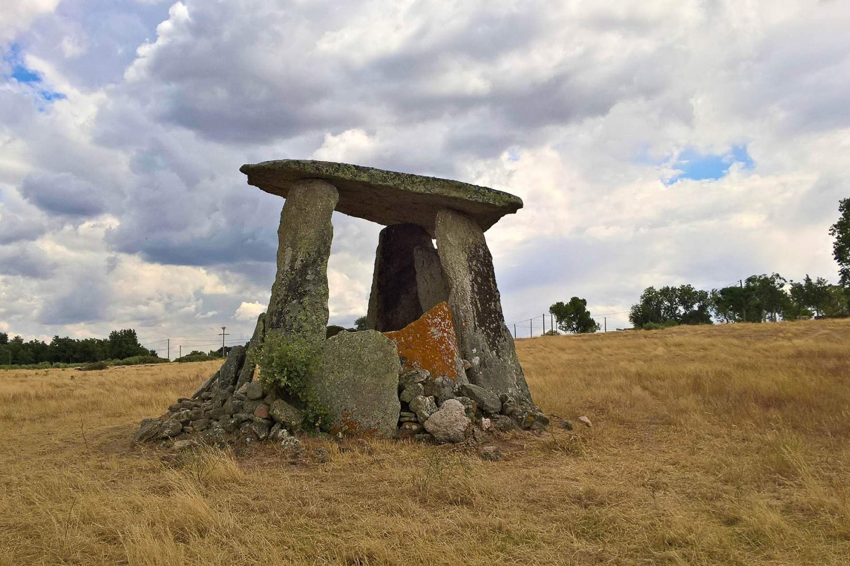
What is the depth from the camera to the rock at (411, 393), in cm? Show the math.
Opposite edges: (399, 399), (423, 386)
Real size across the view ≈ 39.4 cm
Apparent size = √((423 − 399)² + (399 − 386)²) = 27 px
Focal length ≈ 580 px
Depth = focal length × real size / apparent size = 580 × 39.4 / 27 = 846.4 cm
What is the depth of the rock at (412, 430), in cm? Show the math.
Opposite edges: (398, 432), (423, 427)
Real size across the view ≈ 35.6 cm
Apparent size = √((423 − 398)² + (432 − 427)²) = 25 px
Depth = focal length × real size / apparent size = 580 × 35.6 / 25 = 825.9 cm
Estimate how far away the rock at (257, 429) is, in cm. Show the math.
Opposite edges: (240, 429), (270, 430)
Real size across the view ≈ 40.0 cm
Apparent size = √((270 − 240)² + (430 − 429)²) = 30 px
Depth = focal length × real size / apparent size = 580 × 40.0 / 30 = 773.3 cm
